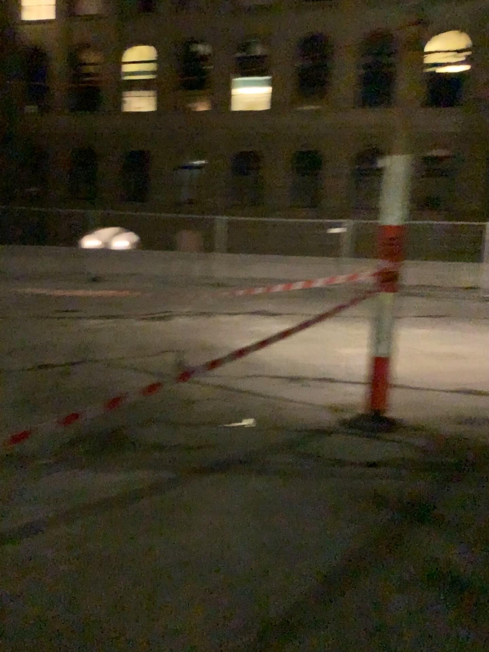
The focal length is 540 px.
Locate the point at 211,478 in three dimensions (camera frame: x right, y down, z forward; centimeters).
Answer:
(-18, 92, 311)

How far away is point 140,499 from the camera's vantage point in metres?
2.86

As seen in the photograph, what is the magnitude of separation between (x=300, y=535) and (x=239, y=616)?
62cm

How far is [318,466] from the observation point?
3299 millimetres

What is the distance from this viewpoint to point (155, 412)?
4211 millimetres

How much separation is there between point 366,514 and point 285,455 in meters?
0.81

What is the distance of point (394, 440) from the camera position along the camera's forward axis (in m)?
3.74

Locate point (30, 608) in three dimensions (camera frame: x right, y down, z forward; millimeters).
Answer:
(-789, 1074, 2010)

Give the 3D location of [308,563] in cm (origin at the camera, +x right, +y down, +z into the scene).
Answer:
(28, 104, 231)

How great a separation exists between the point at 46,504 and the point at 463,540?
2.06 metres

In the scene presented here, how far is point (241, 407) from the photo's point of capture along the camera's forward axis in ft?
14.3

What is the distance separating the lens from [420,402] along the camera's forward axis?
4.61 m

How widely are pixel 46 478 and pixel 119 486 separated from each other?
1.47 ft

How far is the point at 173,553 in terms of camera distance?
238cm

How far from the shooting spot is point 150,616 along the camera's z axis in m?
1.98

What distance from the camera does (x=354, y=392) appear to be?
15.8 feet

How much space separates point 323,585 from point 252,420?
1.96 metres
